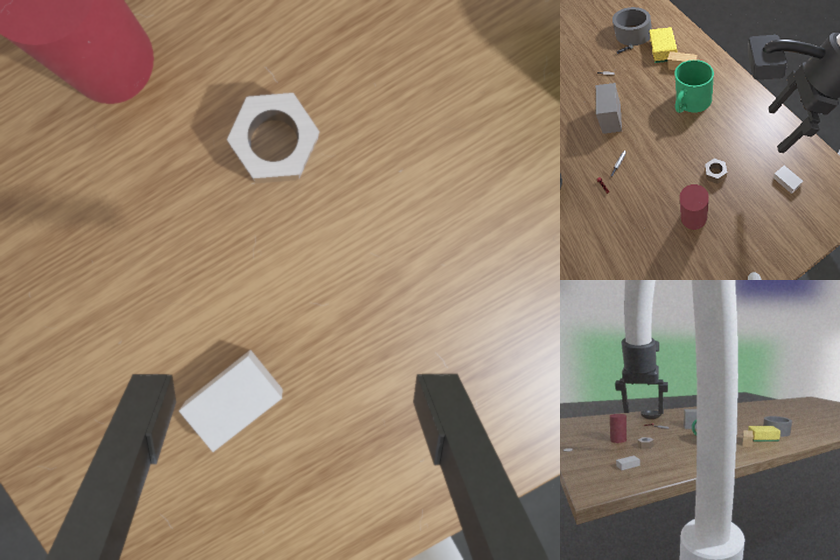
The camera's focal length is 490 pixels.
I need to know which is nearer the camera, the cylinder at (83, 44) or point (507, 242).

the cylinder at (83, 44)

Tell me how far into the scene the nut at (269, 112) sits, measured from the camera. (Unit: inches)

approx. 9.4 inches

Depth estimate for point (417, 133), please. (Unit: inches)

approx. 10.0 inches

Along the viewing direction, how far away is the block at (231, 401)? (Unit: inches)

approx. 9.8 inches

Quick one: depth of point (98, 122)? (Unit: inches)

approx. 10.1 inches

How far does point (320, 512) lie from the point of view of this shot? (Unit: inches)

approx. 10.6 inches

